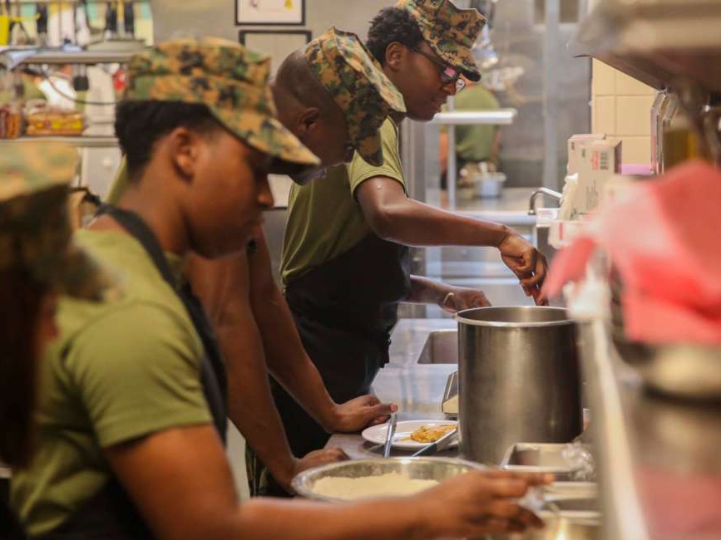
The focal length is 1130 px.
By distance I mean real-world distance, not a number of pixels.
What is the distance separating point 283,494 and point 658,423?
5.77 ft

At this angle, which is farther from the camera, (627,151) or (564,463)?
(627,151)

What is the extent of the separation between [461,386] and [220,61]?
37.3 inches

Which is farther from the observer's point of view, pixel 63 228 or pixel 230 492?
pixel 230 492

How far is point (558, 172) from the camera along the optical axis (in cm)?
655

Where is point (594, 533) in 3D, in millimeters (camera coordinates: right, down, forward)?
(346, 391, 1678)

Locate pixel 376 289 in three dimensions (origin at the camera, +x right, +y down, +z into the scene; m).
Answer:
(0.05, 0.06, 3.25)

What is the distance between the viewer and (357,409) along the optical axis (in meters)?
2.77

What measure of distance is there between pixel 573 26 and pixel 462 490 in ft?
17.9

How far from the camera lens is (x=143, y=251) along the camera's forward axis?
1.58m

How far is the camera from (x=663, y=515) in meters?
0.84

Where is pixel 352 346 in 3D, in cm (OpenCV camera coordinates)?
(-2, 22, 323)

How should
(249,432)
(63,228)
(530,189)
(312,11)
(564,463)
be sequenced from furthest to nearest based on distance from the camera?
(530,189) > (312,11) > (249,432) > (564,463) > (63,228)

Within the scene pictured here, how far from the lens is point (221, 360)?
1833 millimetres

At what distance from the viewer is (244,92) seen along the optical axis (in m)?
1.63

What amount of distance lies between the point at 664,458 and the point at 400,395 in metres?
2.31

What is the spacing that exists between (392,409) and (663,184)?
1.73 m

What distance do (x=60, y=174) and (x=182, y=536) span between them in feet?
1.91

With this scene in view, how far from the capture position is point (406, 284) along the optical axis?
132 inches

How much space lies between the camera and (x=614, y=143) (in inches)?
103

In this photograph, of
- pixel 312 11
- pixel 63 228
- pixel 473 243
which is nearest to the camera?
pixel 63 228

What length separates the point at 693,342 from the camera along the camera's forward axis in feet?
3.26

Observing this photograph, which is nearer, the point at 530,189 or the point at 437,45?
the point at 437,45
